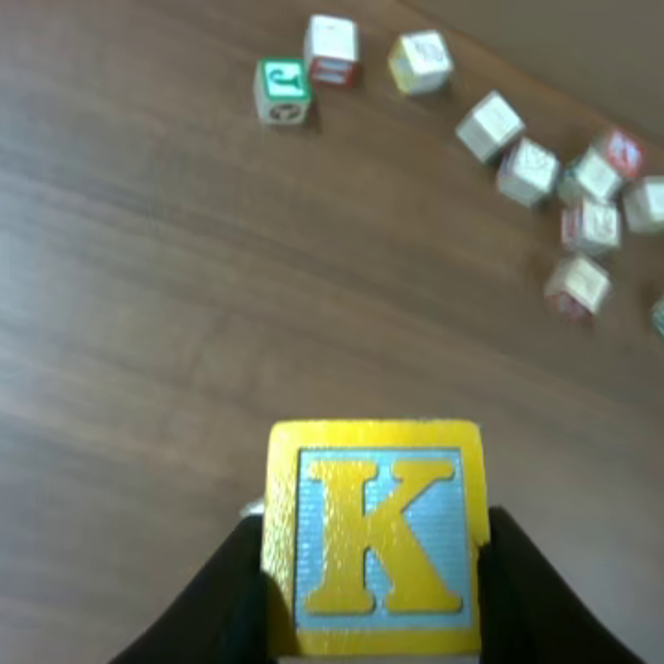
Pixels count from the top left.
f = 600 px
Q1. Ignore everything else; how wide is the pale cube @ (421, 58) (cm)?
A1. around 4.2 cm

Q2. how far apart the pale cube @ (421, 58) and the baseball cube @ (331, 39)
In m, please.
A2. around 0.065 m

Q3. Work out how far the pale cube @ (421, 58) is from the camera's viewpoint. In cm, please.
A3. around 41.8 cm

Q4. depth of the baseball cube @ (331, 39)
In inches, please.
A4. around 15.7 in

